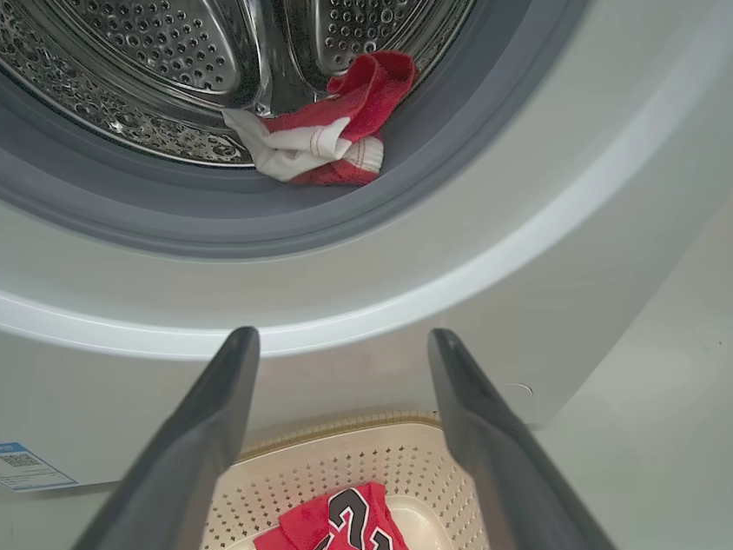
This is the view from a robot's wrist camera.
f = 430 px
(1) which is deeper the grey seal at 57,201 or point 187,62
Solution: point 187,62
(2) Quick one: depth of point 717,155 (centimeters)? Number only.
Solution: 22.8
